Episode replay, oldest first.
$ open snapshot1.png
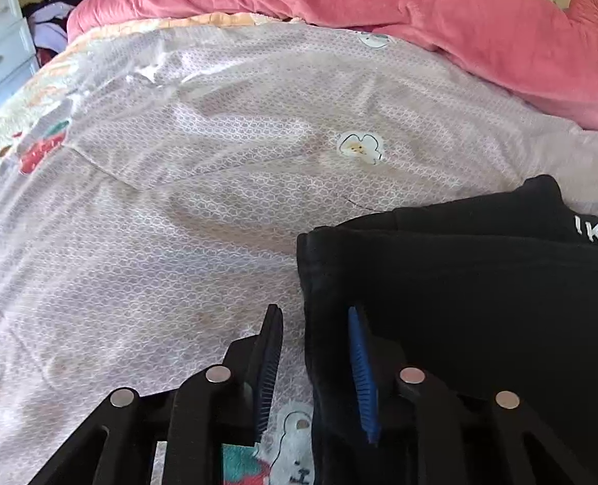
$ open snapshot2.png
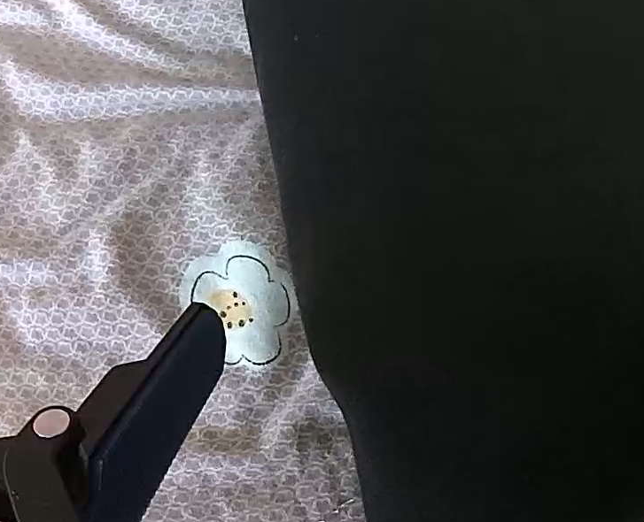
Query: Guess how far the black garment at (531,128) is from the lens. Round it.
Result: About 11 centimeters
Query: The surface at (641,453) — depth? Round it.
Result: About 10 centimeters
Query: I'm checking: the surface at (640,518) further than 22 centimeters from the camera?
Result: No
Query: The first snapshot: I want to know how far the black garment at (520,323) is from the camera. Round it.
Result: About 12 centimeters
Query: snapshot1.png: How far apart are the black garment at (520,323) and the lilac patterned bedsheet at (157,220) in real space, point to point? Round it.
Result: About 19 centimeters
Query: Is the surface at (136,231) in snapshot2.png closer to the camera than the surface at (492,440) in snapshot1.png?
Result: No
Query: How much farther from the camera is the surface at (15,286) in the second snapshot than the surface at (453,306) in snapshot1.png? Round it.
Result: 3 centimeters
